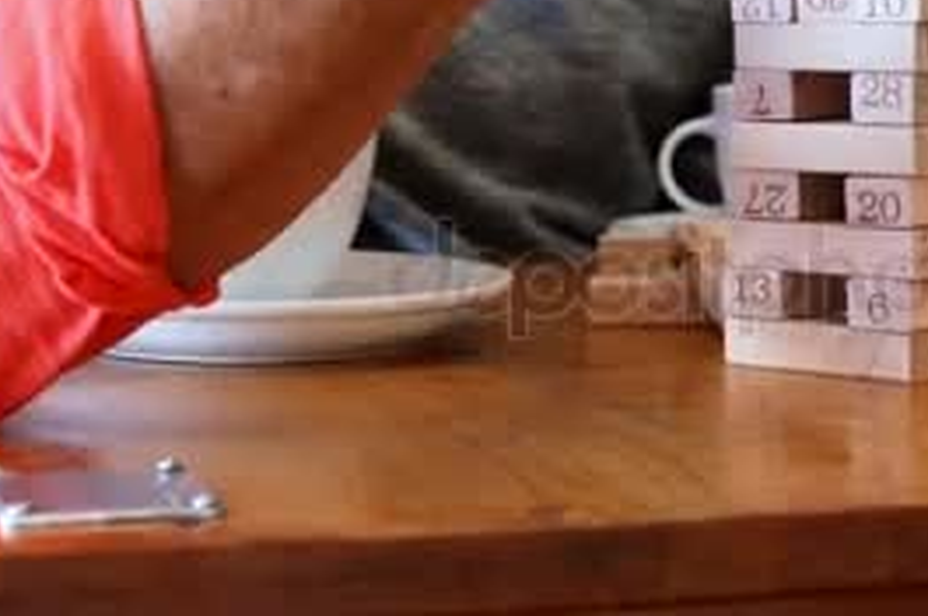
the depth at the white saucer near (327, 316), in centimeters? 142.0
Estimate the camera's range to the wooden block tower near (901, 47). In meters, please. 1.371
